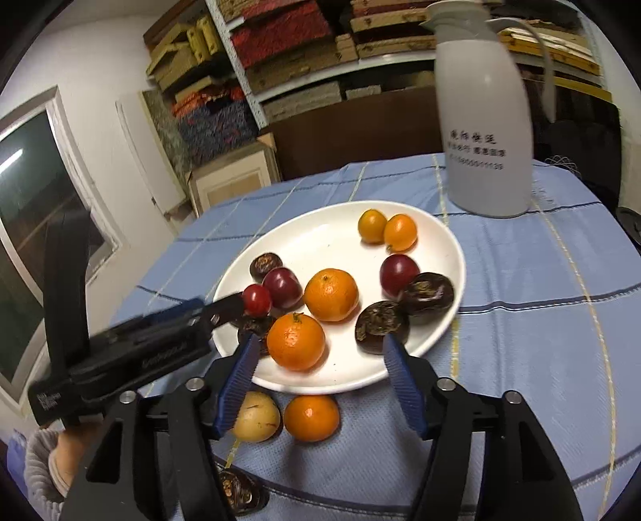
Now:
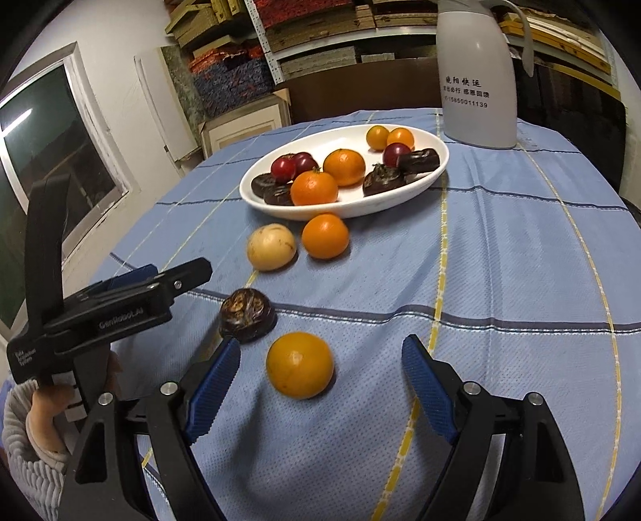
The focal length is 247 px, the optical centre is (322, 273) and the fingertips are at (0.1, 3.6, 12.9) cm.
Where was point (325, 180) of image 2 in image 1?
[307, 336]
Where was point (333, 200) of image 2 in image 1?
[320, 352]
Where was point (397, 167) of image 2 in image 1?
[399, 304]
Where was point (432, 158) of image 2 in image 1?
[445, 299]
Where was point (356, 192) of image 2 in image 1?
[348, 331]
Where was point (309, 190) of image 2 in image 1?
[289, 349]
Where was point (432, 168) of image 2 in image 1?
[443, 311]
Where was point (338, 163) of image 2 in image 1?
[323, 298]
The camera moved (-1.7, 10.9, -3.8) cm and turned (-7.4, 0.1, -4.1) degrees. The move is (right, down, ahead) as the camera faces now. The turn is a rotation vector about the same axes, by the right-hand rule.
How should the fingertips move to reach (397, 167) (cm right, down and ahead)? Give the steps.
Match in image 1: (399, 304)
Lens distortion: too large to triangulate
Estimated depth ~ 21.6 cm
Right of the camera ~ 7.3 cm
Down from the camera ~ -10.2 cm
From the fingertips = (right, down, depth) - fingertips = (7.3, -10.2, 21.6) - (0.1, 3.6, 12.9) = (7.2, -13.8, 8.7) cm
Between the fingers? no
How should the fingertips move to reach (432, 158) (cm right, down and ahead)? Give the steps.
Match in image 1: (445, 299)
Lens distortion: too large to triangulate
Estimated depth ~ 19.4 cm
Right of the camera ~ 10.1 cm
Down from the camera ~ -10.6 cm
From the fingertips = (right, down, depth) - fingertips = (10.1, -10.6, 19.4) - (0.1, 3.6, 12.9) = (10.0, -14.2, 6.5) cm
Between the fingers? no
